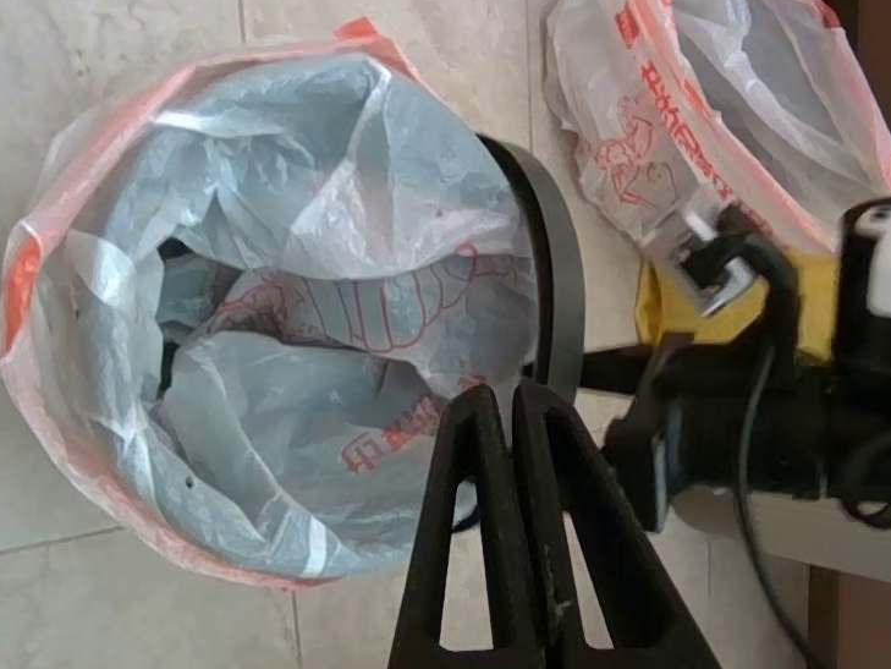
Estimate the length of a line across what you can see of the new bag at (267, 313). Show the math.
Actual size ≈ 25.0 cm
Edges: (78, 490), (468, 127)
Size in pixels = √((468 - 78)² + (490 - 127)²) = 533 px
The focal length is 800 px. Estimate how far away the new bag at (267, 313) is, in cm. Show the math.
Depth = focal length · actual size / size in pixels = 800 · 25.0 / 533 = 37.5 cm
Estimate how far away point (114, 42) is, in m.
0.565
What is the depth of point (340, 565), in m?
0.398
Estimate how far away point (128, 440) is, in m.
0.319
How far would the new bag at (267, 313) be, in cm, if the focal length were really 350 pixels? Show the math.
Depth = focal length · actual size / size in pixels = 350 · 25.0 / 533 = 16.4 cm
